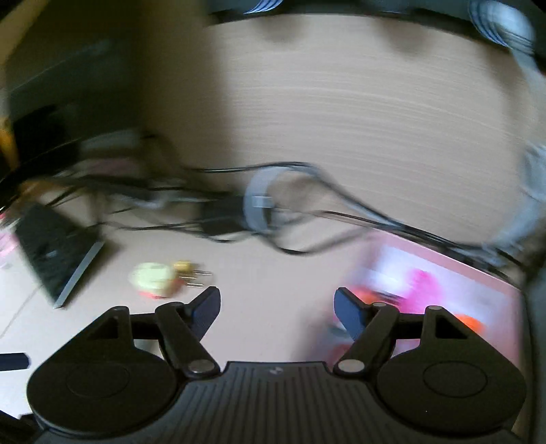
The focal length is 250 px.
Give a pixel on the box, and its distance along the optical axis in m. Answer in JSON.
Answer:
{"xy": [478, 273], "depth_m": 0.217}

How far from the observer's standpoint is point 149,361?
0.171 ft

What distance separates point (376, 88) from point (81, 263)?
478 millimetres

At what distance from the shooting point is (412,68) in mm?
219

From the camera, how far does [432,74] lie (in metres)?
0.211

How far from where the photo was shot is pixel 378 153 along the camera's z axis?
0.303 meters

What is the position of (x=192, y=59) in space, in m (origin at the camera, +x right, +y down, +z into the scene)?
(-0.128, -0.254, 0.313)

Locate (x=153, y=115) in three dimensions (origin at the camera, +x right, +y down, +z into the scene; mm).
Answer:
(-232, -209, 407)

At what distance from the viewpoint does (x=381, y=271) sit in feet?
0.980

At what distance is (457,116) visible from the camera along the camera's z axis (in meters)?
0.226

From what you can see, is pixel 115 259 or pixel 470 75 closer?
pixel 470 75

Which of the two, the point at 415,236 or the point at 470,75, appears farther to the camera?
the point at 415,236

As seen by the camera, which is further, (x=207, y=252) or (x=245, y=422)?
(x=207, y=252)

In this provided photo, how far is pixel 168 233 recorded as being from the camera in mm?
399

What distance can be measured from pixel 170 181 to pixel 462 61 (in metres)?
0.514

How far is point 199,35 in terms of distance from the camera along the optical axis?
283 millimetres

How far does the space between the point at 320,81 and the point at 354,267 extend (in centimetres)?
24.2

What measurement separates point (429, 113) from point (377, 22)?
12.5cm
